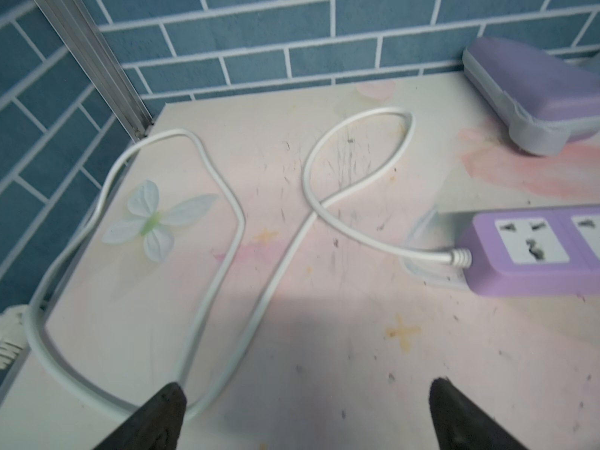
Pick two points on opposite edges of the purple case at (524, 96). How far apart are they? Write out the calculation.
Physical size ≈ 15.2 cm
Edges: (464, 70), (598, 129)
Size in pixels = sqrt((598 - 464)^2 + (129 - 70)^2) = 146 px
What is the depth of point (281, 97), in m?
0.356
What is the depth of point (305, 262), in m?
0.211
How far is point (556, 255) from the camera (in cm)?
16.1
